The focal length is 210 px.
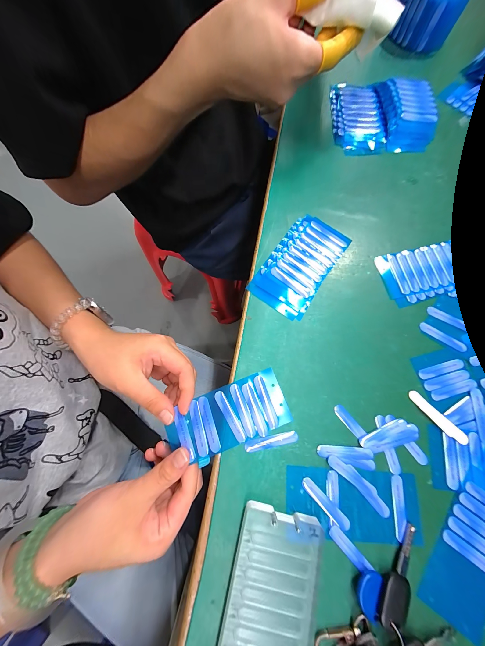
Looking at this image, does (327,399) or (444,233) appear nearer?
(327,399)

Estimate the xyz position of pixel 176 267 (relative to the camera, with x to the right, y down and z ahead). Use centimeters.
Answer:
(-32.1, -26.8, 104.1)

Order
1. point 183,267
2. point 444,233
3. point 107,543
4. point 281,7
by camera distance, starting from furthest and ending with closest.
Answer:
point 183,267 > point 444,233 > point 281,7 > point 107,543

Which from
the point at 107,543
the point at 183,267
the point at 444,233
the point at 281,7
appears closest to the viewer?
the point at 107,543

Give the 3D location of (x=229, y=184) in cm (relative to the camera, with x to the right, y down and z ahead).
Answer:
(-2.5, -27.6, 42.6)

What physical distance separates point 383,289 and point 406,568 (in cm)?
25.5

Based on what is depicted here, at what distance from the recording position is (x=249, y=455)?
0.657 feet

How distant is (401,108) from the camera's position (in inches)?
12.02

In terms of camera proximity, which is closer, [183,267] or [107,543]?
[107,543]

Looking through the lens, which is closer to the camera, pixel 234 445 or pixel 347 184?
pixel 234 445

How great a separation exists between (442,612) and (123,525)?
0.878 feet

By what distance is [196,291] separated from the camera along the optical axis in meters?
1.058

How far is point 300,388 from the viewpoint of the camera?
217 mm

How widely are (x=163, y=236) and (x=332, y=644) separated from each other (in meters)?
0.613

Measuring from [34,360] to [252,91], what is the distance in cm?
34.3

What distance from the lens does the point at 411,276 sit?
25.0 cm

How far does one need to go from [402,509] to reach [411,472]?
0.107ft

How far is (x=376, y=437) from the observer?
0.673 feet

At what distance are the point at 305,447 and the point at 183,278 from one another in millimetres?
986

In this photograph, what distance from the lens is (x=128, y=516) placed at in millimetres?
170

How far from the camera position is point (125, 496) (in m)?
0.177

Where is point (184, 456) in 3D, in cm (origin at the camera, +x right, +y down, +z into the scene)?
(-5.1, 11.7, 18.9)

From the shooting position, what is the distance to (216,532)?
0.185 meters
